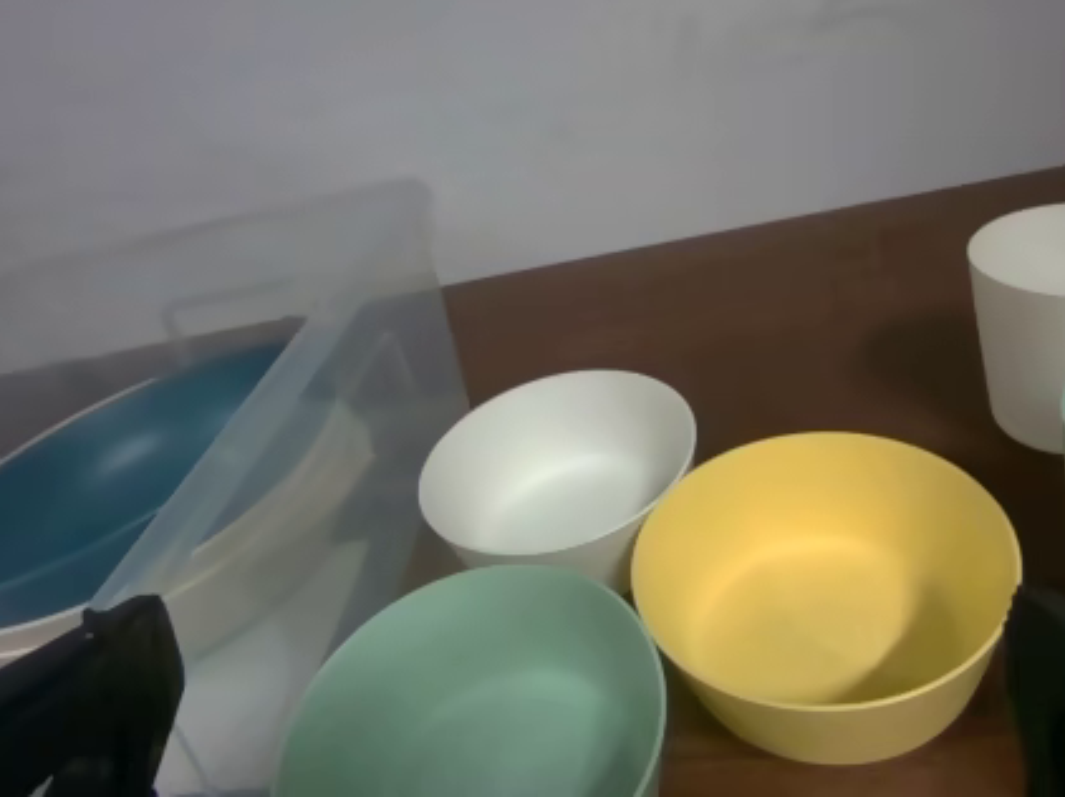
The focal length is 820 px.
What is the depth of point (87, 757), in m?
0.08
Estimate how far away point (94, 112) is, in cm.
61.0
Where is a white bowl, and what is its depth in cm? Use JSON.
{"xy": [546, 477], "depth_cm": 40.0}
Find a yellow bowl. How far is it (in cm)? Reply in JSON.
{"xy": [826, 556], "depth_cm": 31.6}
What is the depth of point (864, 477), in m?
0.31
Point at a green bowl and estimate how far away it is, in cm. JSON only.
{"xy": [485, 697], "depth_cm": 29.6}
